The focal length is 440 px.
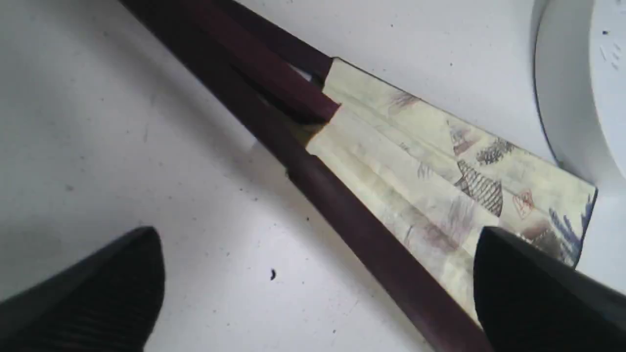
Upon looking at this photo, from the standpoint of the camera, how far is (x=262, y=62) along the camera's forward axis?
0.159 metres

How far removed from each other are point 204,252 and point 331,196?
2.05 inches

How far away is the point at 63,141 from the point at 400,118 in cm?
13.6

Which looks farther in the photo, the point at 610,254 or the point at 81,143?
the point at 610,254

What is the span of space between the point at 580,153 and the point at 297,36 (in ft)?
0.637

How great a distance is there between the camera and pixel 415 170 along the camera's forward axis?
20.7 centimetres

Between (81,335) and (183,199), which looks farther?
(183,199)

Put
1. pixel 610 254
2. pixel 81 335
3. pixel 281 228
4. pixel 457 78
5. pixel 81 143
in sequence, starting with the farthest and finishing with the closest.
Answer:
1. pixel 610 254
2. pixel 457 78
3. pixel 281 228
4. pixel 81 143
5. pixel 81 335

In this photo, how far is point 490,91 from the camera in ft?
0.803

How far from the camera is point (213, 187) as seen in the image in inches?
6.06

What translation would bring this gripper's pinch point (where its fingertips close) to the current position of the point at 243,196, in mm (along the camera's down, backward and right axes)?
(-14, -39, -27)

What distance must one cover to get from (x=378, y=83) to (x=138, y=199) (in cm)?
11.2

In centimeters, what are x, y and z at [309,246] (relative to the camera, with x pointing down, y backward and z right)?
(3.7, -17.4, -0.3)

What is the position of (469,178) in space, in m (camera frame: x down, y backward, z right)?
(0.014, -0.231, 0.079)

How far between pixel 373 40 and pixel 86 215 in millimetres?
134

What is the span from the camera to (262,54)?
0.160m

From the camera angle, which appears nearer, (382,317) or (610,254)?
(382,317)

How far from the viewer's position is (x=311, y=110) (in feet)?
0.554

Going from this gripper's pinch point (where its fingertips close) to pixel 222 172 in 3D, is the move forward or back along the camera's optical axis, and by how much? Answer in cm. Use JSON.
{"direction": "forward", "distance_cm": 3.5}

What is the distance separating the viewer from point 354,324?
0.183m

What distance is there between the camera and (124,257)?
9.7 cm

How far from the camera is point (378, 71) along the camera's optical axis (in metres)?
0.200

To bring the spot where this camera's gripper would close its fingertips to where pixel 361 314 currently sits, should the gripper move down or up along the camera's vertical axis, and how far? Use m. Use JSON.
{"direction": "down", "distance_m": 0.038}

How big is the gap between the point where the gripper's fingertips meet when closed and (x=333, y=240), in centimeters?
6.0

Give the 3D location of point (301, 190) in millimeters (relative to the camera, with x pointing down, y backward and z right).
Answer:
(15, -173, -6)

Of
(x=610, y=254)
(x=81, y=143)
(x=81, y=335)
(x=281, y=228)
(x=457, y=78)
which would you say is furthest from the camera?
(x=610, y=254)

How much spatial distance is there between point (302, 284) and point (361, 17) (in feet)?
0.382
